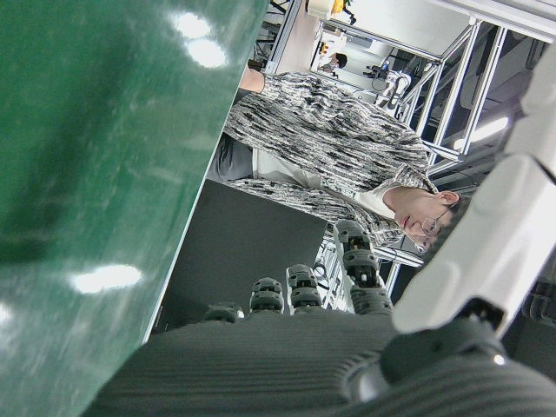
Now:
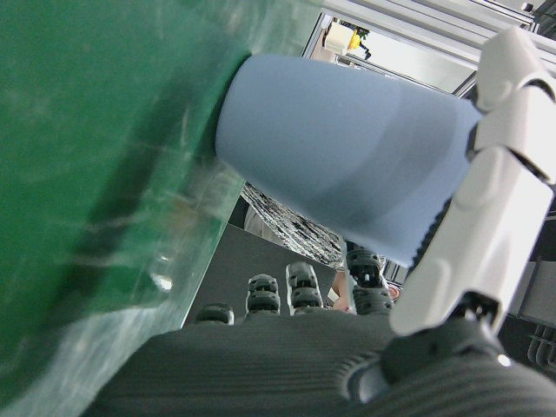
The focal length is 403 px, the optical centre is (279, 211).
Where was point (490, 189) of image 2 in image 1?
moved
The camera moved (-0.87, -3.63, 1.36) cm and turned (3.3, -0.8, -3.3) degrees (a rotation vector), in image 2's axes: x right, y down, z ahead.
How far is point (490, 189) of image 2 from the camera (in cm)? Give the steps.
Match in image 1: it moved, so can't triangulate
Depth by eye: about 7.3 cm
